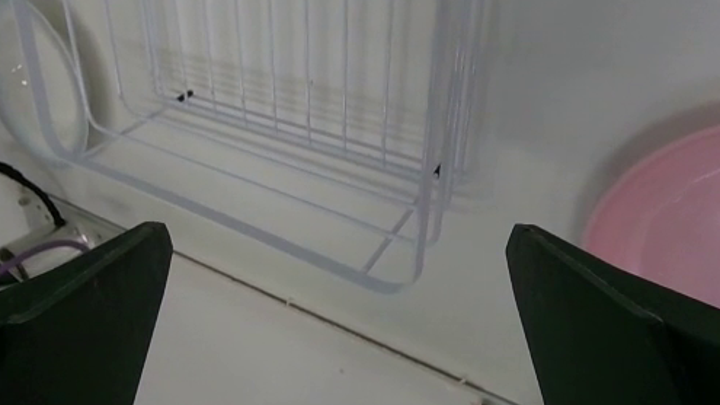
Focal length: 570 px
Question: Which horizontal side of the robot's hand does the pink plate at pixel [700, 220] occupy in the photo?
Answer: right

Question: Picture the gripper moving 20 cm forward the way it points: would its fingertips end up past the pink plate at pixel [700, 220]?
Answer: yes

